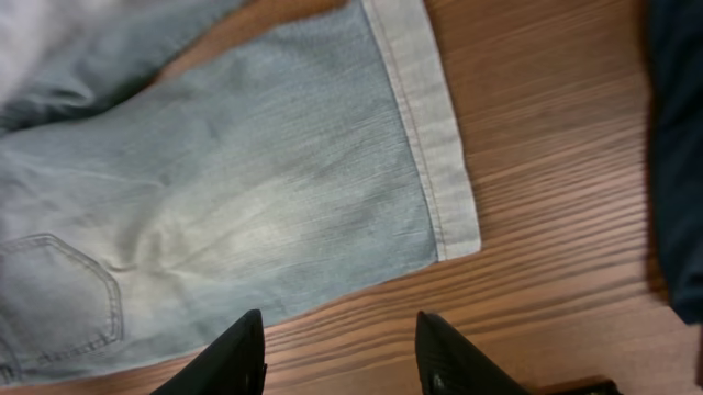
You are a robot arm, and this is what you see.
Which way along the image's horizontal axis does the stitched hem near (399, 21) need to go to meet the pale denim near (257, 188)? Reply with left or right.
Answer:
Left.
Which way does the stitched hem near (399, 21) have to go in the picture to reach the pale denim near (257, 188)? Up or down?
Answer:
Down.
